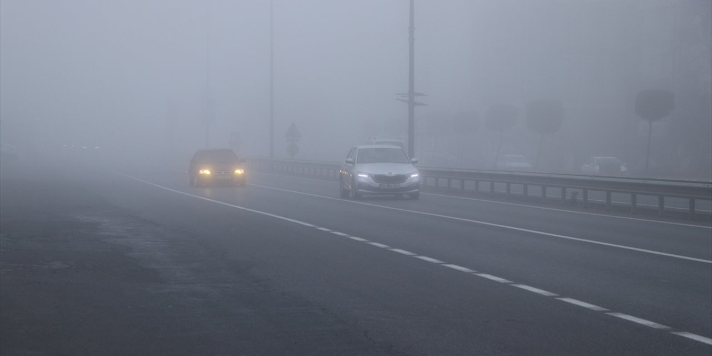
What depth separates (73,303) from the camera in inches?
347

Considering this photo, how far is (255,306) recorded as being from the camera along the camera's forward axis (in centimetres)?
867

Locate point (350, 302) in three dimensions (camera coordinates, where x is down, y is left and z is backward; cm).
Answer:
(133, 6, -888)

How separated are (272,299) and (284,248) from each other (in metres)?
4.70

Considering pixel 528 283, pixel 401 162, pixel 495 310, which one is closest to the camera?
pixel 495 310

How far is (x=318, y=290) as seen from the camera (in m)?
9.70

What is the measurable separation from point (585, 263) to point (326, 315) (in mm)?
5340

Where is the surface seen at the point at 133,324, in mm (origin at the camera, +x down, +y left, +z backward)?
(1373, 2088, -7773)

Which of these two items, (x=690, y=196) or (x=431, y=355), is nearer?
(x=431, y=355)

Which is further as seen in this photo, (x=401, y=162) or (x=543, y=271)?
(x=401, y=162)

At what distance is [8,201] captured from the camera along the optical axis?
83.6ft

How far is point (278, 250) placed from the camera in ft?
44.7

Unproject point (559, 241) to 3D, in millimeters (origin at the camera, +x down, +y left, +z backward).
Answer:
(1149, -3701, -15102)

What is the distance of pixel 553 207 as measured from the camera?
24.8m

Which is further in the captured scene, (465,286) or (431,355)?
(465,286)

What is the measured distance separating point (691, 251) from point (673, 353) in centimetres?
769

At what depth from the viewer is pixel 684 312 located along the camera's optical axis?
848 centimetres

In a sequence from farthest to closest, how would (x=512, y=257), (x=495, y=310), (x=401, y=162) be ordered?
(x=401, y=162), (x=512, y=257), (x=495, y=310)

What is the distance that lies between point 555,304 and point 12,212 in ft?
53.3

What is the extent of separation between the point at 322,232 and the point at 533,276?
6474mm

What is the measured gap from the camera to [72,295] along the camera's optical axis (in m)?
9.36

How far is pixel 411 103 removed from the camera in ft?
114

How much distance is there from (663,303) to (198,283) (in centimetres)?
539
